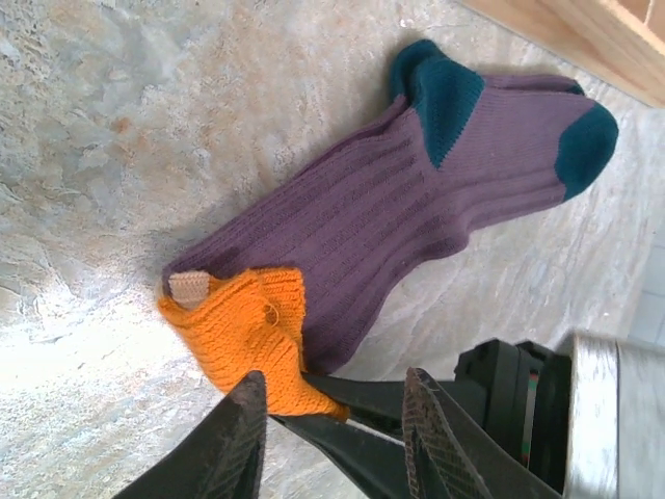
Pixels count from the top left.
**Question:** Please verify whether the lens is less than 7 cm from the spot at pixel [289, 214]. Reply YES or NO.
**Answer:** NO

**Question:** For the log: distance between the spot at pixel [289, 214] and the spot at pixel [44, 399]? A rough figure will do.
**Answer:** roughly 10 cm

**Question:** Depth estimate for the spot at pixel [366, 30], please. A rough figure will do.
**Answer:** roughly 17 cm

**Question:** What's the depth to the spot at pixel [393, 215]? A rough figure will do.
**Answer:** roughly 19 cm

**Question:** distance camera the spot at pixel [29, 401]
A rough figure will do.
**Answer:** roughly 12 cm

